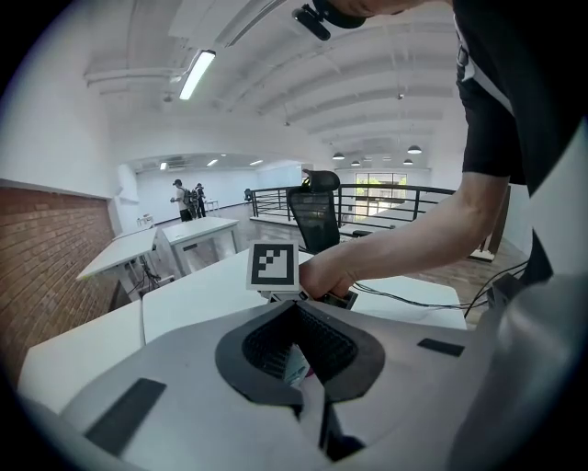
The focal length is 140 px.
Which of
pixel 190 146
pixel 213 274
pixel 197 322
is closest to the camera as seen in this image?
pixel 197 322

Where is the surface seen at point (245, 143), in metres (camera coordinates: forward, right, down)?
(3.493, -1.356, -2.640)

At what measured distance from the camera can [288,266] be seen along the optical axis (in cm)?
16.3

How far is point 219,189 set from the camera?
5.061 meters

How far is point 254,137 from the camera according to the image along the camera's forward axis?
3.621m

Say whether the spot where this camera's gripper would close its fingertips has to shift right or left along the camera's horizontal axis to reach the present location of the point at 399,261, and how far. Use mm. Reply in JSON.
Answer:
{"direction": "right", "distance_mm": 133}

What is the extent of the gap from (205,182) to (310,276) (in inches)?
243.56

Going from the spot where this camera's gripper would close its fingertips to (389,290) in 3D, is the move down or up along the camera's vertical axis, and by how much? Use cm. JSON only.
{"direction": "down", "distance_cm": 10.9}

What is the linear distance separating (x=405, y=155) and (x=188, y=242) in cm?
719.9

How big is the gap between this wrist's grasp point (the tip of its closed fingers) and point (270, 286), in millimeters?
54

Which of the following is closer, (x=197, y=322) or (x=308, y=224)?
(x=197, y=322)

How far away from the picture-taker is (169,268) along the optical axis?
1.855 meters

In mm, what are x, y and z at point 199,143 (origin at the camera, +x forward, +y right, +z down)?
(2619, -2231, -2193)

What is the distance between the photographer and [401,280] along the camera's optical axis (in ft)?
1.198

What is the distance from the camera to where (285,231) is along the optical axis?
325.9 cm

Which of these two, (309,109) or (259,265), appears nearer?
(259,265)

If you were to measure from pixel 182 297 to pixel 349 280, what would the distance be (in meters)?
0.457

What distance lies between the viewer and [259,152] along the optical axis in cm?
388.7

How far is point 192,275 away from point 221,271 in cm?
11.6

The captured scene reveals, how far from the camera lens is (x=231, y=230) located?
3.824 feet

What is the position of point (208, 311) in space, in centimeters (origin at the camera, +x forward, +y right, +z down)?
(29.8, -21.7, 19.9)

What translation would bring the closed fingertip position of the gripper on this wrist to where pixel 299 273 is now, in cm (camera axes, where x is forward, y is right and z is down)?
(8.1, 0.2, 0.3)

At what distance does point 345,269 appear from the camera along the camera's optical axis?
174 mm

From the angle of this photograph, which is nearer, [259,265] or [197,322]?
[259,265]

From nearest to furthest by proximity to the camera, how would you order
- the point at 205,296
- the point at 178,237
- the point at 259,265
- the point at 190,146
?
the point at 259,265 → the point at 205,296 → the point at 178,237 → the point at 190,146

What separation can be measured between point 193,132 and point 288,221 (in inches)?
130.23

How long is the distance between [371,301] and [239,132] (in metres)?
4.566
